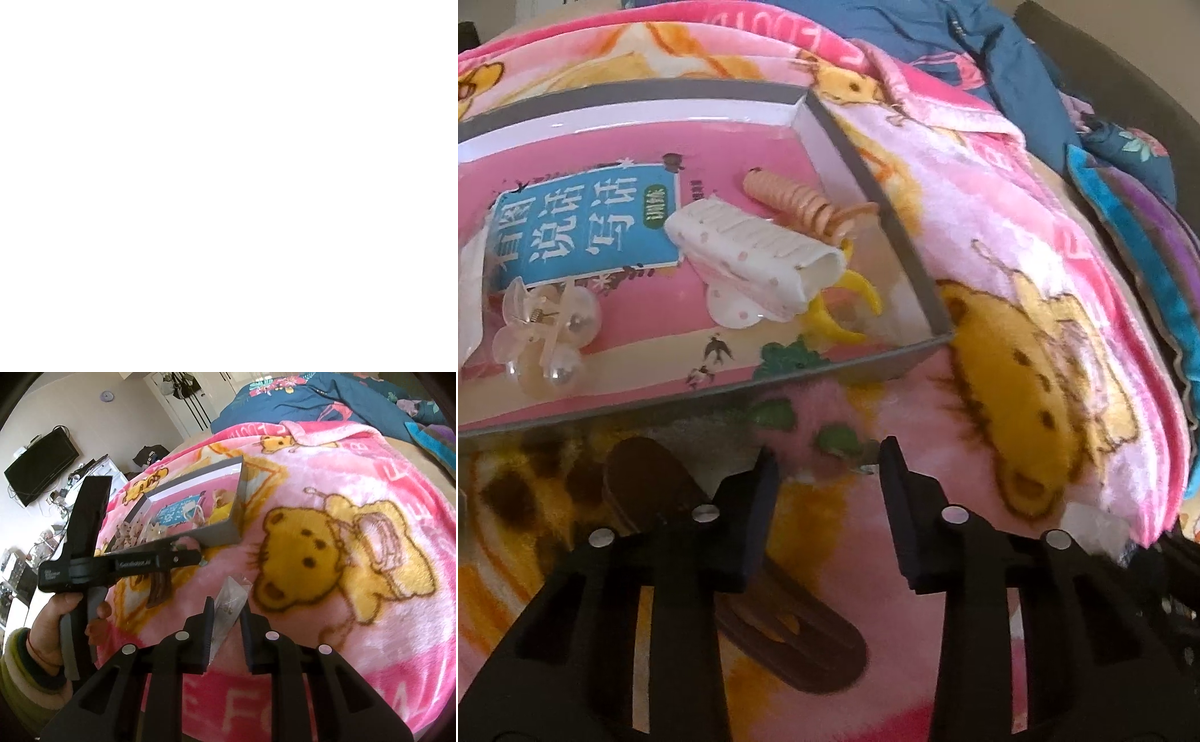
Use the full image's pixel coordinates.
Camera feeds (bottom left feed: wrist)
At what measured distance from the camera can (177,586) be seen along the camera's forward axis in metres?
0.22

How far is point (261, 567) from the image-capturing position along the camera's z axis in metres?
0.19

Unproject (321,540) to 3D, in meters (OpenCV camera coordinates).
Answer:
(0.104, -0.021, 0.173)

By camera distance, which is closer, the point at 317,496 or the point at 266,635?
the point at 266,635

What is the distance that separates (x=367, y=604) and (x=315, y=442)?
0.39 metres

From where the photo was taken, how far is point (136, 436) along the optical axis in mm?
1832

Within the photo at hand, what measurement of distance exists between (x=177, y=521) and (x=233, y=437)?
0.40 metres

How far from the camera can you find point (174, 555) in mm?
180

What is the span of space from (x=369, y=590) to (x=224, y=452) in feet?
1.81

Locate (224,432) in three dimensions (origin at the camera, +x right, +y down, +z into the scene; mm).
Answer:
(-7, -453, 507)

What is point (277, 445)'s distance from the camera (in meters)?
0.37

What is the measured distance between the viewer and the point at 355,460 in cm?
20.8

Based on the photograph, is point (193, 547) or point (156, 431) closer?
point (193, 547)

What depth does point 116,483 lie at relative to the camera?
4.371 feet

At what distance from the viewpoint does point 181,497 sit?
0.39 metres

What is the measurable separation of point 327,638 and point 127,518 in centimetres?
47.2

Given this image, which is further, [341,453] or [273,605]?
[341,453]
